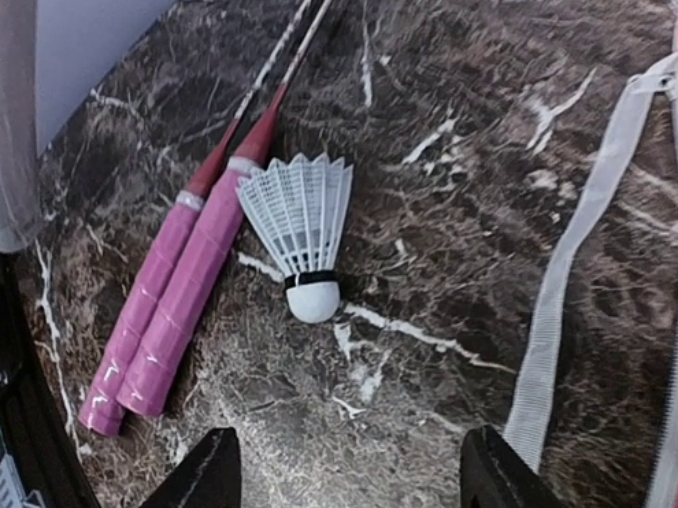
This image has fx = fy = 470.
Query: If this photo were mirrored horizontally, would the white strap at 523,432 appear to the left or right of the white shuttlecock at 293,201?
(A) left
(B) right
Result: A
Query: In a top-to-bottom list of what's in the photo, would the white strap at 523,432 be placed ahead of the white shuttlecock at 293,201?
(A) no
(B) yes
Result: A
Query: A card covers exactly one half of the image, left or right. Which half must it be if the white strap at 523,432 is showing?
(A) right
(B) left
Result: B
